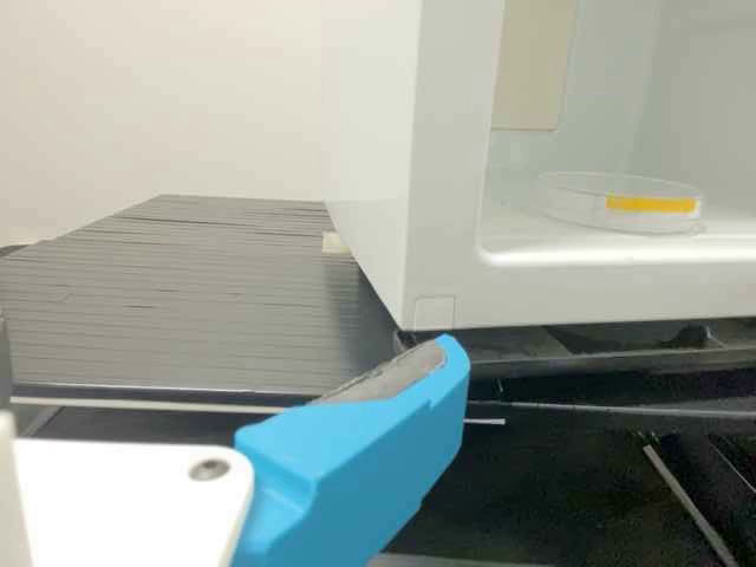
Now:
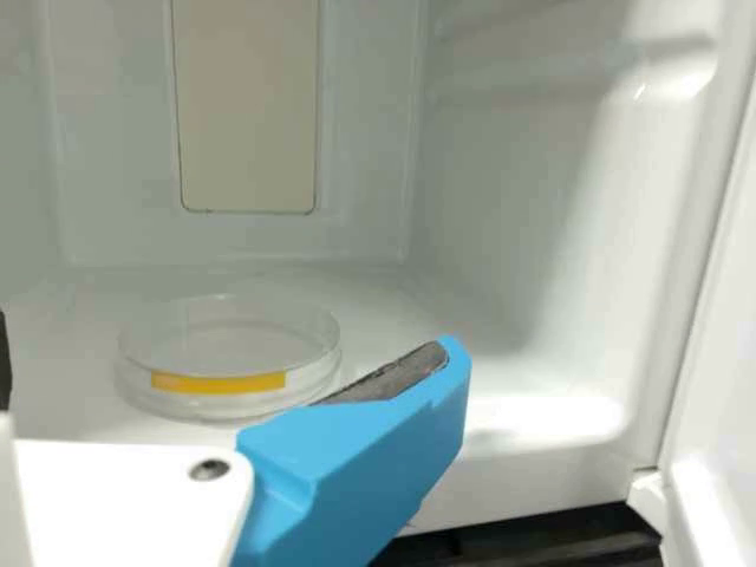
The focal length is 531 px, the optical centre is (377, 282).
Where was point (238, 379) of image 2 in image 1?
[671, 201]
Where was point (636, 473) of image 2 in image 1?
out of view
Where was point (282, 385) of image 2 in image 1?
[694, 209]
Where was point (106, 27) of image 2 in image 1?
out of view
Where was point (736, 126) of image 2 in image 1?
out of view
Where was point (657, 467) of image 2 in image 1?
out of view
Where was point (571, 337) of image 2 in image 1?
out of view
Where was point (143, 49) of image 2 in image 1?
out of view
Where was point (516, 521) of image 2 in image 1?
out of view
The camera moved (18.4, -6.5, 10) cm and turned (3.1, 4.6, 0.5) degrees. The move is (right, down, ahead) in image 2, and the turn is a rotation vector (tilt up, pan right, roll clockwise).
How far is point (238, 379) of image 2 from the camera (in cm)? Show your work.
In image 1: (671, 201)
Lens distortion: small
Without the rotation = (671, 201) rotated by (-3.1, -4.6, -0.5) degrees = (615, 231)
Disparity in x = 615 - 238 = 377 px
Pixels from centre = 615 - 377 = 238 px
Depth = (focal length × move right - pixels from centre × move ahead) / disparity = (531 × 18.4 - 238 × 10) / 377 = (9770.4 - 2380) / 377 = 7390.4 / 377 = 19.6 cm
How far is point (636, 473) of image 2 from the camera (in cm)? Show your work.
In image 1: out of view, so can't triangulate
Estimated depth ≈ 21.4 cm
